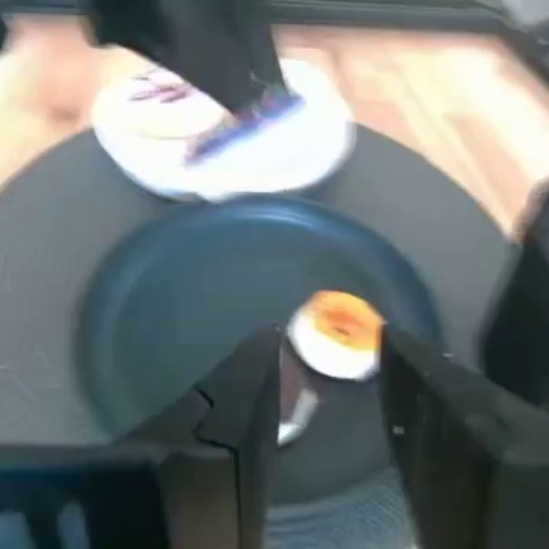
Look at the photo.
Is the black plate at pixel x=162, y=290 sitting left or right of the orange donut at pixel x=342, y=327 in the photo?
Answer:
Left.
Moving the gripper 80 millimetres ahead, are its fingertips left short of the orange donut at pixel x=342, y=327? True or false?
Answer:
True.
After a forward step of 400 millimetres, would the gripper's fingertips sit beyond the black plate at pixel x=162, y=290? True or false?
Answer:
True.
